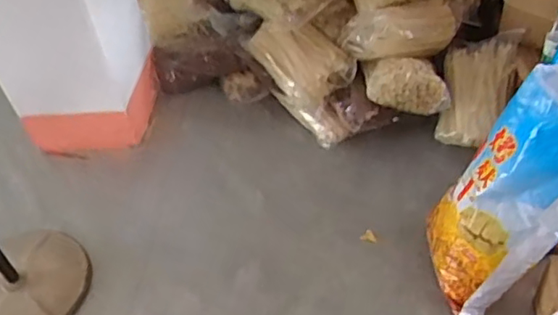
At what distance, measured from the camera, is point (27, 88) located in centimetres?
178.8

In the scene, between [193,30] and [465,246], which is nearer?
[465,246]

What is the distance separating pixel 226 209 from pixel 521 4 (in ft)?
3.443

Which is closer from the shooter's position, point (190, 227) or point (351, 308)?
point (351, 308)

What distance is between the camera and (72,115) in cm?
192.1

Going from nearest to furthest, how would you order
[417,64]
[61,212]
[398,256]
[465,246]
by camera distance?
[465,246] < [398,256] < [417,64] < [61,212]

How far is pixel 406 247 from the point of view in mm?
1601

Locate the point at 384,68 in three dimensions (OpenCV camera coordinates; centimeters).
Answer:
(32.0, -27.0, 174.9)

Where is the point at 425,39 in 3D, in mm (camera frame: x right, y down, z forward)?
(454, -364, 1778)

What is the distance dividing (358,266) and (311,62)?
0.667 meters

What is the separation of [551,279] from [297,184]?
31.10 inches

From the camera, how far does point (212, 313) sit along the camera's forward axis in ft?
5.262

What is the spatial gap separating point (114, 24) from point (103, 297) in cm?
85.3

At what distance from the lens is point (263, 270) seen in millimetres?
1705

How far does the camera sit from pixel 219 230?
1736 mm

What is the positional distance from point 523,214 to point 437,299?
37.0 cm

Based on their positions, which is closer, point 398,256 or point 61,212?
point 398,256

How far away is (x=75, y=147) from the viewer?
2125mm

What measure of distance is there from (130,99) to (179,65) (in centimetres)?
24.1

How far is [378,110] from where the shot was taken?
5.805 ft

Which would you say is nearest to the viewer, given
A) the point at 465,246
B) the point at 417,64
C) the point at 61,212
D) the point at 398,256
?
the point at 465,246

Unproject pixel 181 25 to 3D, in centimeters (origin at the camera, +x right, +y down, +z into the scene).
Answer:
(-36.8, -49.7, 218.9)

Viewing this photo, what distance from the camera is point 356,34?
173.7 centimetres
